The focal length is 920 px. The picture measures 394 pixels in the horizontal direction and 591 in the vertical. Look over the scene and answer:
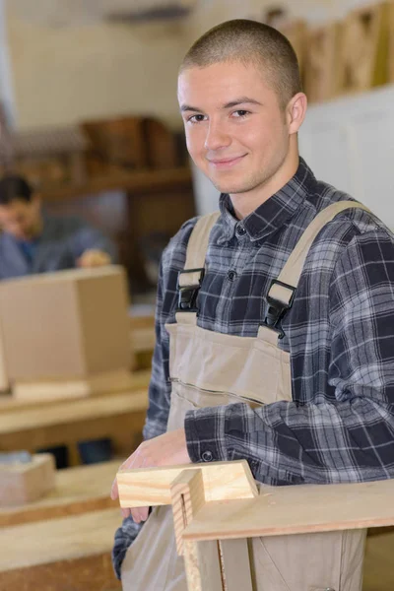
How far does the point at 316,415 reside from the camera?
1375mm

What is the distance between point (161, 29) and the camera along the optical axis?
23.2 feet

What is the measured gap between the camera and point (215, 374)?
1.54m

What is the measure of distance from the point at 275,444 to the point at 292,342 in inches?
7.2

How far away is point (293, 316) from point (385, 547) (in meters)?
0.80

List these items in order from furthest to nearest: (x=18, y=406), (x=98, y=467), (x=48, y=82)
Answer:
1. (x=48, y=82)
2. (x=18, y=406)
3. (x=98, y=467)

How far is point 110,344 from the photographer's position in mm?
3242

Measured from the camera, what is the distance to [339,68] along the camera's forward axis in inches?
171

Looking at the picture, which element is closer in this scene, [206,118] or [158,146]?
[206,118]

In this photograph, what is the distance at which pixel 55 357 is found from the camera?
10.5ft

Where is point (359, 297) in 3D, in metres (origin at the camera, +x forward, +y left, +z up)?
(1.40, -0.25, 0.00)

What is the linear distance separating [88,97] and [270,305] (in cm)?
575

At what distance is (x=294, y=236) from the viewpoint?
1.56 meters

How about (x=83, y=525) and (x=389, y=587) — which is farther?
(x=83, y=525)

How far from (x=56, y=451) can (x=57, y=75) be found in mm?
4106

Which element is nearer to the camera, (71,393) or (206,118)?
(206,118)

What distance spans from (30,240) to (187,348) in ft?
10.2

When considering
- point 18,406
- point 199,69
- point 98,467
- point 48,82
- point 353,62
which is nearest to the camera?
point 199,69

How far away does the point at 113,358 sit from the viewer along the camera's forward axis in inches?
129

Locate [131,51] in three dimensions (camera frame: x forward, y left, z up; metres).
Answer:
(7.04, 0.50, 1.86)

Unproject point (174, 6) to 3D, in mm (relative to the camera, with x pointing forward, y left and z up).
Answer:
(6840, 164, 2142)

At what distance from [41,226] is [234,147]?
11.2ft

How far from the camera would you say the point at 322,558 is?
1.33m
